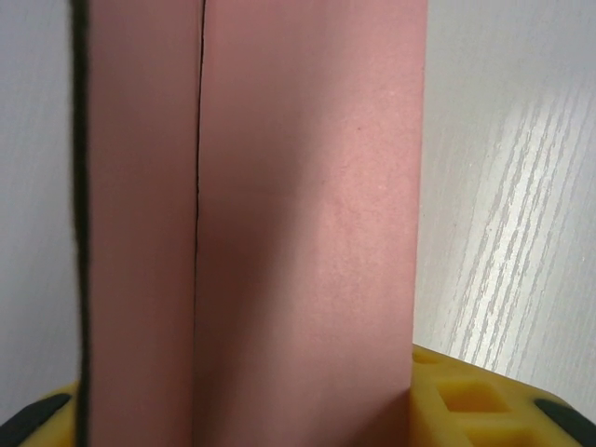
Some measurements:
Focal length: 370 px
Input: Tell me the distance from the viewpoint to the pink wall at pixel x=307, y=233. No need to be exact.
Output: Around 7 centimeters.
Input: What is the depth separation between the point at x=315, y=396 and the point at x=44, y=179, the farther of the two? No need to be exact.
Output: Estimated 11 centimeters.
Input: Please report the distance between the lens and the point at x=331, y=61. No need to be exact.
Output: 7 centimeters.
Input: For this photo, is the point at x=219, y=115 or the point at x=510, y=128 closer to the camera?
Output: That would be the point at x=219, y=115.
